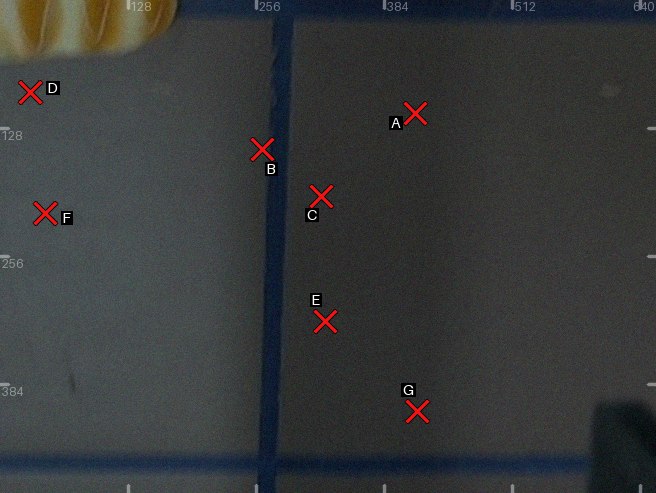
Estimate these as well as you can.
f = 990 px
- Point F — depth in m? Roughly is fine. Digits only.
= 0.48
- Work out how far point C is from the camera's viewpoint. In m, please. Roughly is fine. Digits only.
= 0.49
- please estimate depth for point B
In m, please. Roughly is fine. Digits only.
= 0.48
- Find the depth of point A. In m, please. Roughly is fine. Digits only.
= 0.49
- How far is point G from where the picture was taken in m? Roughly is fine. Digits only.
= 0.53
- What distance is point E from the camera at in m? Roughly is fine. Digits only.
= 0.51
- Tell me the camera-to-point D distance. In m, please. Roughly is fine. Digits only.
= 0.46
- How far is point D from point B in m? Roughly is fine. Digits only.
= 0.11
